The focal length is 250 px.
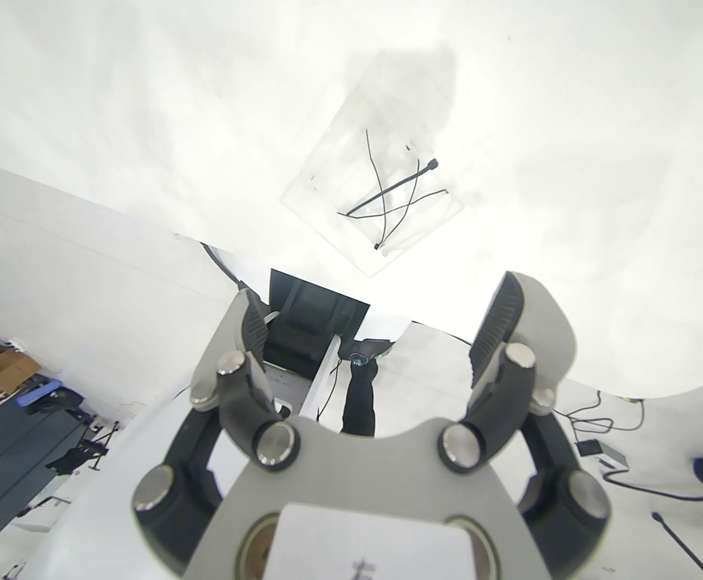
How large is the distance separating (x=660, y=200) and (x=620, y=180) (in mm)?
32

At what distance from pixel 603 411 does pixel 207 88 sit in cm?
200.0

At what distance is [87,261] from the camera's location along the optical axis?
152.0 cm

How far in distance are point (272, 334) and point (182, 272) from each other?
1.086 meters

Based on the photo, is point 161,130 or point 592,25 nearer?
point 592,25

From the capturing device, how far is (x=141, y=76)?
186 millimetres

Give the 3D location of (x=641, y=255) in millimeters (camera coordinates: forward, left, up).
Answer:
(189, -207, 12)

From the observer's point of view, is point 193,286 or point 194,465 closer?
point 194,465

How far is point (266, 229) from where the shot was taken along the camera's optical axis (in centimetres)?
25.1

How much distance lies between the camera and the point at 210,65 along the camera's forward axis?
0.569ft

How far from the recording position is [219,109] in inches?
7.49

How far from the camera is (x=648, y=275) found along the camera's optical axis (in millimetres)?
197

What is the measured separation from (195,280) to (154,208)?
4.567 feet

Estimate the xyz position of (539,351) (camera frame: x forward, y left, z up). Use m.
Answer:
(0.078, -0.053, -0.026)

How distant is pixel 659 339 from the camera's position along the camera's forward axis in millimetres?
231

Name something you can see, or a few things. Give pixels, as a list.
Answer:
- zip tie [390,189]
- clear sheet [318,187]

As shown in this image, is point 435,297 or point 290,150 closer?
point 290,150

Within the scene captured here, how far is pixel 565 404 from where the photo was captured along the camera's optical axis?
1374 millimetres
